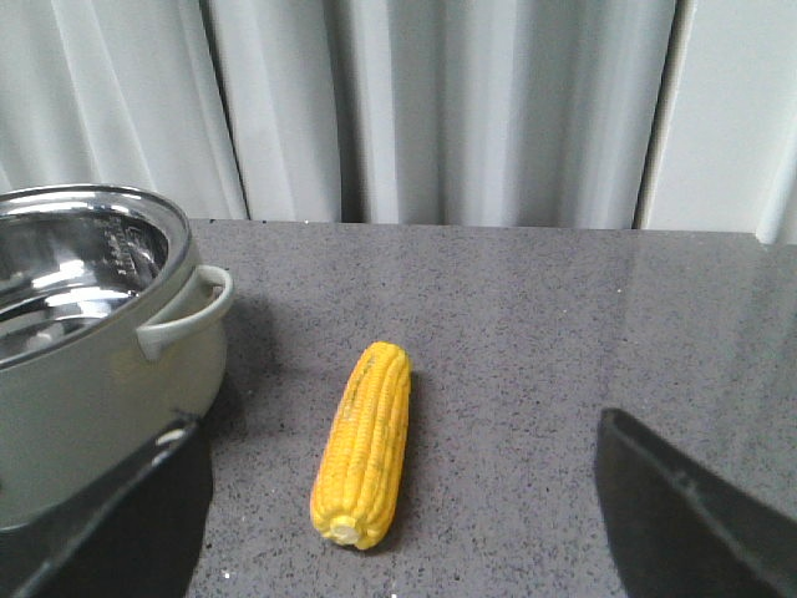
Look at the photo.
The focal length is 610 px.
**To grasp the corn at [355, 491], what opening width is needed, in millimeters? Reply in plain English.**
Width-wise, the corn at [355, 491] comes in at 47 mm.

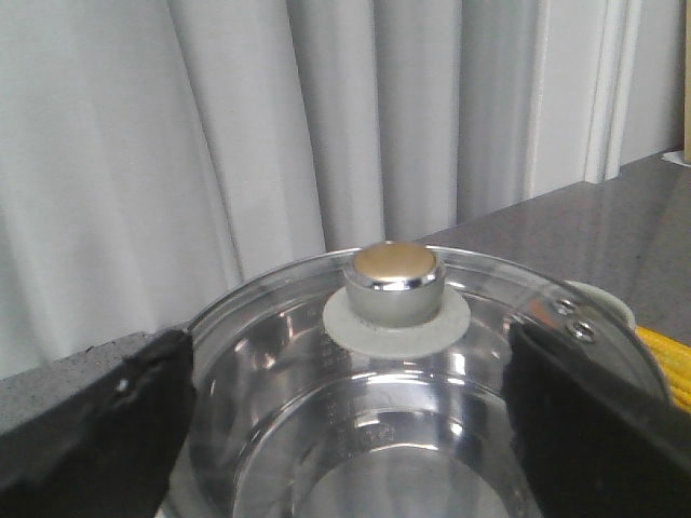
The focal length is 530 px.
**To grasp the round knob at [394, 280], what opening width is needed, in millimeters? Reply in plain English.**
Width-wise, the round knob at [394, 280] comes in at 42 mm.

